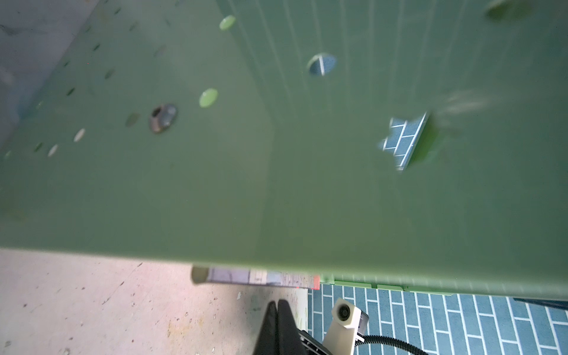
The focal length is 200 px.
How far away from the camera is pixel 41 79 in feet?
0.392

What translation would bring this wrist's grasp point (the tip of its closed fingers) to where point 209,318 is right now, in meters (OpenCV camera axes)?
(-0.081, 0.092, 0.152)

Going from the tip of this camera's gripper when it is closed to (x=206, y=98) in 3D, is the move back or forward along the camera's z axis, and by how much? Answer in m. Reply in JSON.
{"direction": "back", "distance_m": 0.036}

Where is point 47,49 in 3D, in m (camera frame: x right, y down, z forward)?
(-0.140, -0.083, 0.123)

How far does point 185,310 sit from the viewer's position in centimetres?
21.1

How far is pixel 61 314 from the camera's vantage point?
121 mm

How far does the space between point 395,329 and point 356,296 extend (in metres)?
0.153

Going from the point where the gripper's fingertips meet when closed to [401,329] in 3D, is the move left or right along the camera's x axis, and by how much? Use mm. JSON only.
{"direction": "right", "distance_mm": 445}

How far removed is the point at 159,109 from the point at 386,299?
90.0 centimetres

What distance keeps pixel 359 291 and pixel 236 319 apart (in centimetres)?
63.6

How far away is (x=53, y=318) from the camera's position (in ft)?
0.388

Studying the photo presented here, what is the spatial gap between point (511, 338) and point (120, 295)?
100.5cm

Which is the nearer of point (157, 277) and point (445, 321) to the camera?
point (157, 277)

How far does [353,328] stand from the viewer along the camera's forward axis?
0.264 meters

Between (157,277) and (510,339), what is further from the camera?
(510,339)

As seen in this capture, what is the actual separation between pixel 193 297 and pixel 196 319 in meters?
0.025

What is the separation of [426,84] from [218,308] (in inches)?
11.65

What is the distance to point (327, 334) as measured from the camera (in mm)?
274

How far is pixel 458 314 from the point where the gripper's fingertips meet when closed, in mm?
889

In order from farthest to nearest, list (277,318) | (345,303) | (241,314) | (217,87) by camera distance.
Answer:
(241,314)
(345,303)
(277,318)
(217,87)

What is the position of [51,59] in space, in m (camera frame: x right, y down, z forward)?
(-0.140, -0.079, 0.124)

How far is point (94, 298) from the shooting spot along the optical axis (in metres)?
0.138

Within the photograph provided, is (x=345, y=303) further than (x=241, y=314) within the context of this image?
No

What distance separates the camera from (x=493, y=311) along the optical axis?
63.2 centimetres

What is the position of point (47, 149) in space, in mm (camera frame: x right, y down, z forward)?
(-93, -17, 81)

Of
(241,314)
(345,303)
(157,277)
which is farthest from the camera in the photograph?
(241,314)

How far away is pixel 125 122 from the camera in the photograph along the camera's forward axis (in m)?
0.067
